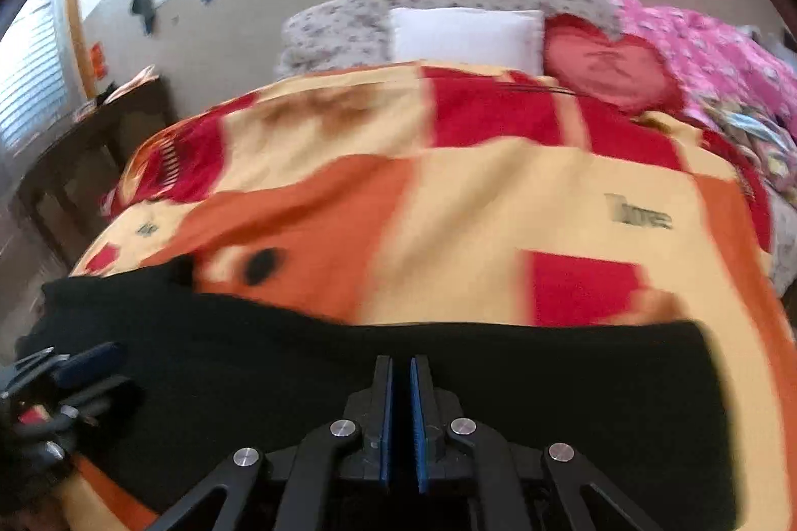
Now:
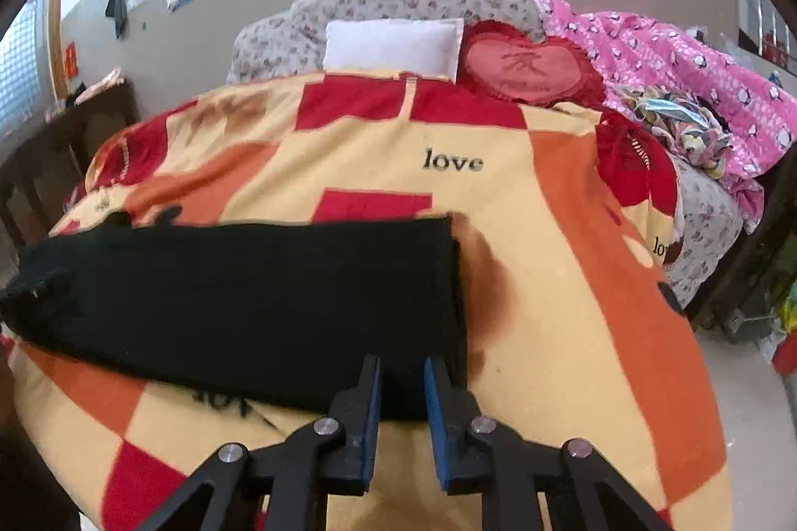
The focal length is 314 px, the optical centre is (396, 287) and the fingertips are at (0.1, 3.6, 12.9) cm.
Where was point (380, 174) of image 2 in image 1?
[579, 230]
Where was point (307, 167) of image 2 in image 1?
[486, 209]
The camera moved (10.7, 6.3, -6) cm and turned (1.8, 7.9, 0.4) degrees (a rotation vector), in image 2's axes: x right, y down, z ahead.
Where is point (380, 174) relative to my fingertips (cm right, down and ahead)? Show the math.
In image 1: (579, 230)
Lens distortion: too large to triangulate
Depth by eye ~ 25.3 cm
Right of the camera ~ -1.4 cm
Down from the camera ~ -9.6 cm
From the fingertips = (right, down, depth) - fingertips = (-1.4, -9.6, 25.3) - (0.1, 3.6, 12.9) = (-1.5, -13.2, 12.4) cm
Between the fingers? no
